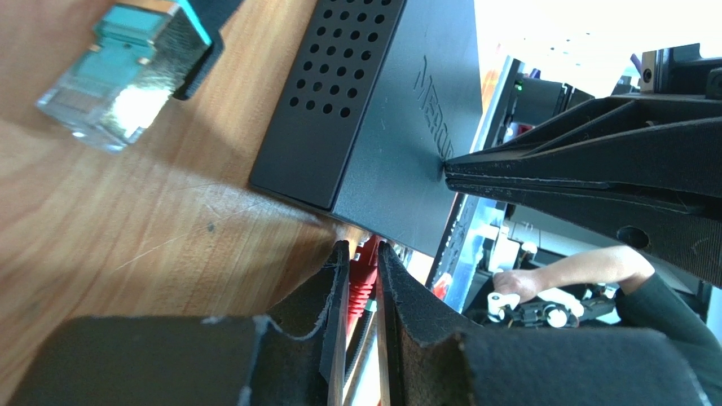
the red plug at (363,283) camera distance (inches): 5.6
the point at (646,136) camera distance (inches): 4.4
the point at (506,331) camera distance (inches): 1.3
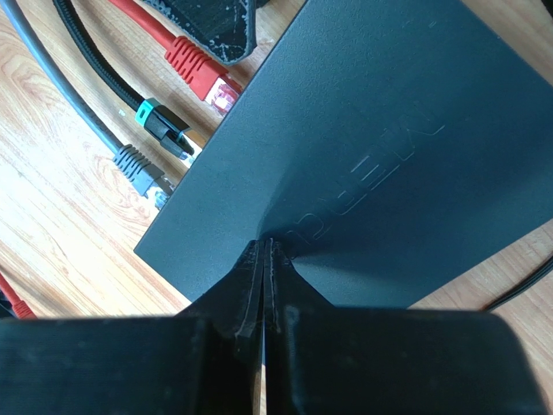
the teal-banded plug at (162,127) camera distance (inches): 6.0
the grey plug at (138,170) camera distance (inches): 6.6
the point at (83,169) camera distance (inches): 7.8
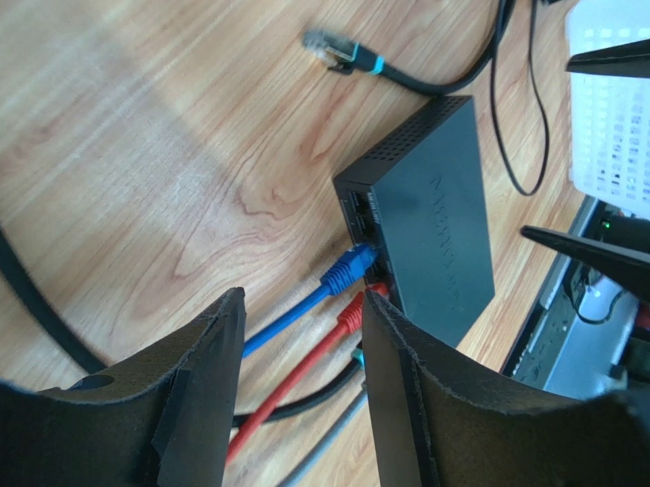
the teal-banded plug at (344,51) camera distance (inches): 7.9
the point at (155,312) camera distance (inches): 6.6
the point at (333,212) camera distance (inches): 9.0
